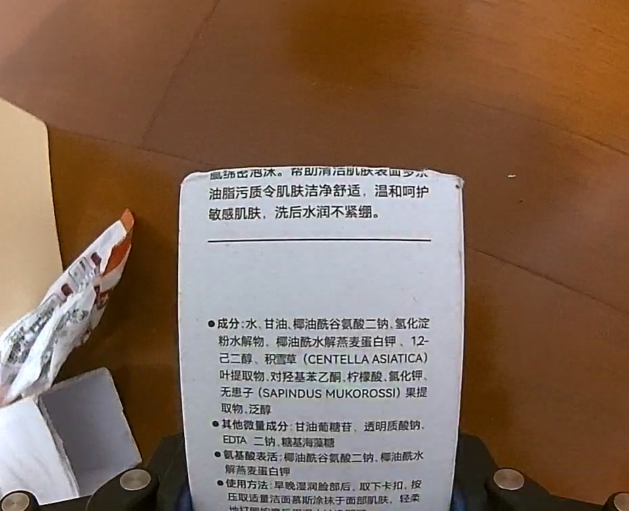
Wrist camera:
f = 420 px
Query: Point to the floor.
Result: 528,67
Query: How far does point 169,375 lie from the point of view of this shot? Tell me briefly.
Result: Roughly 205 mm.
